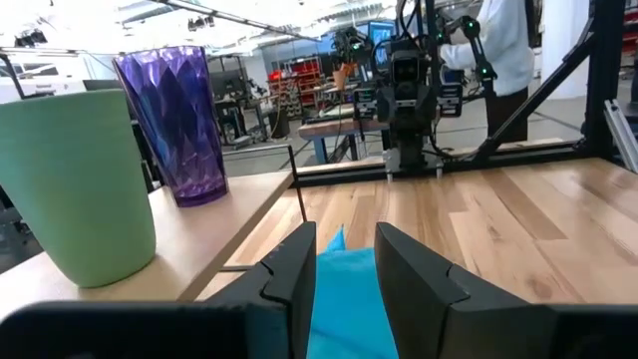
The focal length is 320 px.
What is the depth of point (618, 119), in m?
0.593
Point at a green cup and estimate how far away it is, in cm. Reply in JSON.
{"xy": [72, 179], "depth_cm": 18.8}
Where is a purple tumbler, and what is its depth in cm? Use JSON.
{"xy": [162, 74], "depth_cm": 30.5}
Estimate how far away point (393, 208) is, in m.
0.597
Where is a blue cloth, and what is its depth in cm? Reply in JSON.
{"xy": [351, 333], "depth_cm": 30.9}
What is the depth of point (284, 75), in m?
5.203
